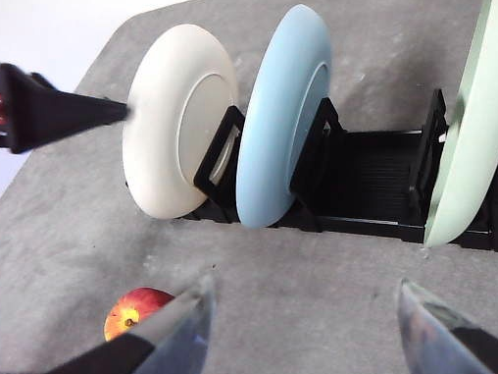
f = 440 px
Question: lateral offset of the blue plate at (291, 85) from the gripper fingers, in centimeters? Roughly is fine. Say it as you would aloud.
Answer: One centimetre to the left

Question: Depth of the blue plate from the viewer, in centimeters? Roughly is fine. Say it as you would aloud.
Answer: Thirty-one centimetres

Question: How far vertically does the blue plate sit from the gripper's forward line, in the gripper's own frame, in centimeters? Roughly is fine. Say it as you would aloud.
Answer: Four centimetres up

